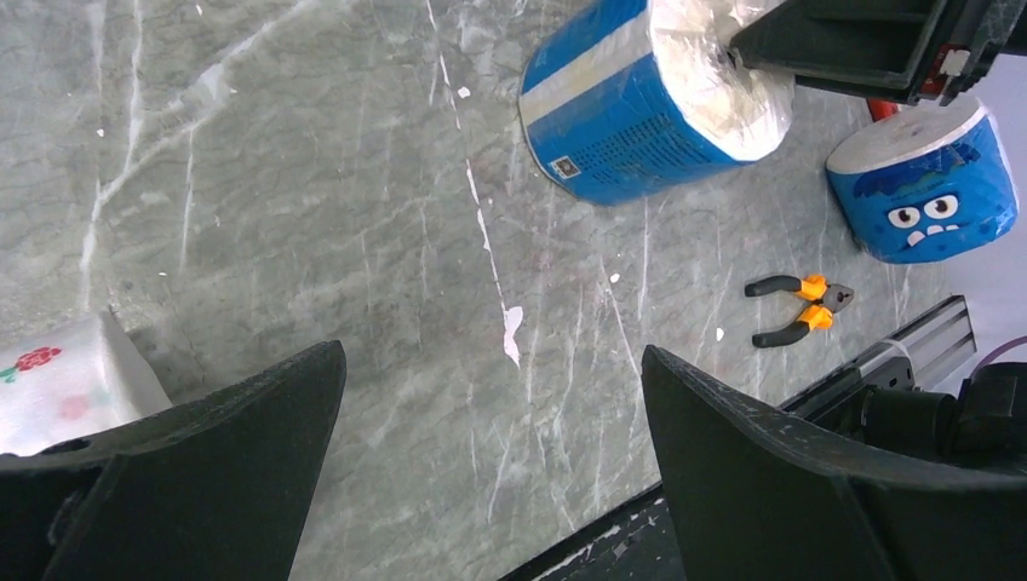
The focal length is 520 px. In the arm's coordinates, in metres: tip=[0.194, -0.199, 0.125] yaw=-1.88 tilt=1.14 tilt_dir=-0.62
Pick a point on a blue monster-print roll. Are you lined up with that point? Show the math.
Blue monster-print roll: pixel (918, 172)
Spot straight below the gripper: (364, 362)
Offset right in the image ≈ 0.401 m
Offset up in the image ≈ 0.154 m
Image right, in the arm's axes = (cos(yaw), sin(yaw)) = (cos(-1.88), sin(-1.88)) = (-0.304, -0.953)
Image up, in the arm's axes = (-sin(yaw), cos(yaw)) = (0.953, -0.304)
Move = offset right × image right + offset up × image up = 0.401 × (-0.304, -0.953) + 0.154 × (0.953, -0.304) = (0.025, -0.429) m
Target = tip + move = (0.194, -0.199) + (0.025, -0.429) = (0.219, -0.628) m
Length of the move = √(0.025² + (-0.429)²) = 0.430 m
Lined up (within 0.02 m)? 0.430 ≥ 0.02, so no
